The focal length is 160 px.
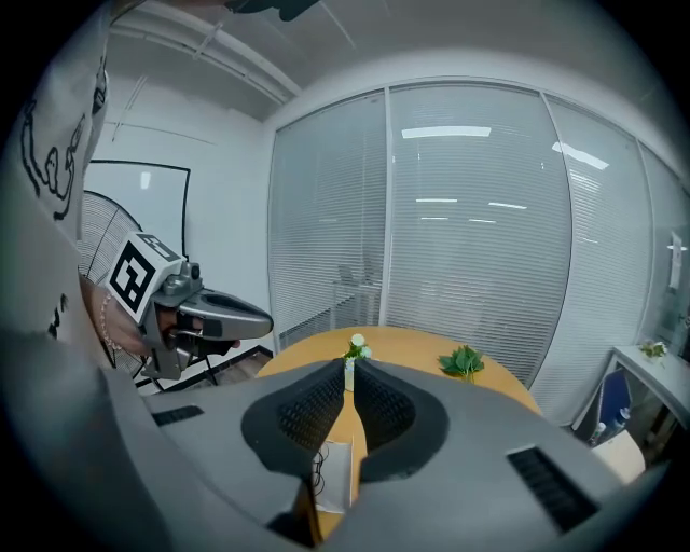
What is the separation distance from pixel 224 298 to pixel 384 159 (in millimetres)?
1151

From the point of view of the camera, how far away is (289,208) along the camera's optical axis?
1.322m

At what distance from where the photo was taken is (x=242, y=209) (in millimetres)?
1394

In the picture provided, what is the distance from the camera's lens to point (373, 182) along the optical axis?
3.161 feet

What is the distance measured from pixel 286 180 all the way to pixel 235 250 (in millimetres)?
817

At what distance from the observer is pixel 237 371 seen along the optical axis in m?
1.392

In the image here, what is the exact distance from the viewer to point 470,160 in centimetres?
66.8

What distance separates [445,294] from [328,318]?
87.0 cm

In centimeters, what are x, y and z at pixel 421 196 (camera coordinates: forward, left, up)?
(84.0, -43.4, 47.9)

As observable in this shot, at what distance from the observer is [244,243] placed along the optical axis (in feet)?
4.766

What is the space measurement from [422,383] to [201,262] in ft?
5.514

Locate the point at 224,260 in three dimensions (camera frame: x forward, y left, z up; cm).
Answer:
(130.8, 112.7, 17.5)

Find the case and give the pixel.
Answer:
(329,474)

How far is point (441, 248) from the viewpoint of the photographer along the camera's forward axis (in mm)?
833

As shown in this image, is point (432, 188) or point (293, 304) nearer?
point (432, 188)

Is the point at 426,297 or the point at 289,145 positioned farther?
the point at 289,145

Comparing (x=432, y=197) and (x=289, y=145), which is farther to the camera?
(x=289, y=145)

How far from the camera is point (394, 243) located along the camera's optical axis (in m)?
0.957
